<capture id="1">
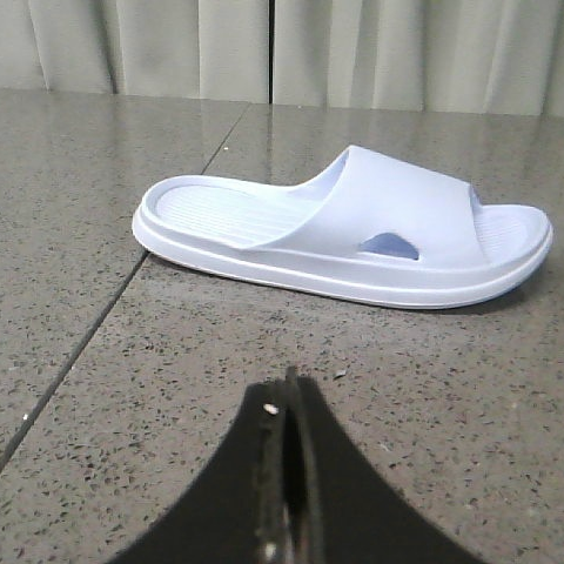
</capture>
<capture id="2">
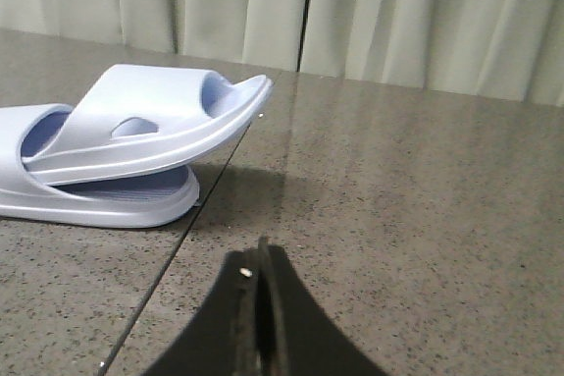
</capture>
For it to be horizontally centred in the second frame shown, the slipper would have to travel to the right.
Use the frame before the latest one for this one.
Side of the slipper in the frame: right.
